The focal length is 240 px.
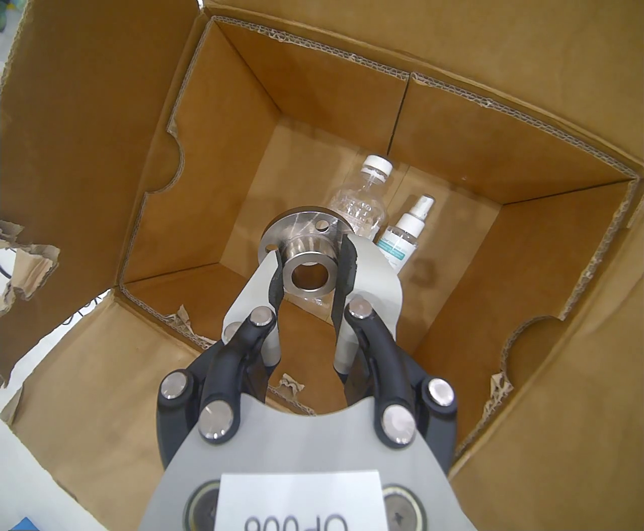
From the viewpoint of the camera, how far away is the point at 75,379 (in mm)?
159

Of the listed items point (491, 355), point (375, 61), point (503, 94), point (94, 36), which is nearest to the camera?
point (94, 36)

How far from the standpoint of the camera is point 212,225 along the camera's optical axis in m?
0.282

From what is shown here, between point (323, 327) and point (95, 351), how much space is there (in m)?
0.216

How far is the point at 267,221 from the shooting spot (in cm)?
31.8

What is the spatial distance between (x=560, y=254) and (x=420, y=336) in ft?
0.592

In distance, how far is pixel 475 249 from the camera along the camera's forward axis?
27.2 cm

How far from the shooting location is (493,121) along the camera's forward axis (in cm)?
13.7

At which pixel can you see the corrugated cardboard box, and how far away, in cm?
(312,91), 20.5 cm

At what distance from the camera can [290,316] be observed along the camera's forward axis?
28.5 cm

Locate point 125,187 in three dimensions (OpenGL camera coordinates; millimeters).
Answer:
(-132, 47, -162)

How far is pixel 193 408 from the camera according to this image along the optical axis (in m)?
0.068

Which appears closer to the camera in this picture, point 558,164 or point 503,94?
point 503,94

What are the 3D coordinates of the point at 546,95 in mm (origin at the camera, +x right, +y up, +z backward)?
(116, 81, -109)

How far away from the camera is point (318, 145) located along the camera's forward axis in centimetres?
29.1

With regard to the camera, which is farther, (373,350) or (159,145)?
(159,145)

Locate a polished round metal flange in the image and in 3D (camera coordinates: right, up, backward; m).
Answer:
(302, 227), at (-0.008, 0.016, -0.131)

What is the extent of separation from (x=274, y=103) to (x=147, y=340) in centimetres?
27.0

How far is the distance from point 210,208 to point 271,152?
10.8 centimetres
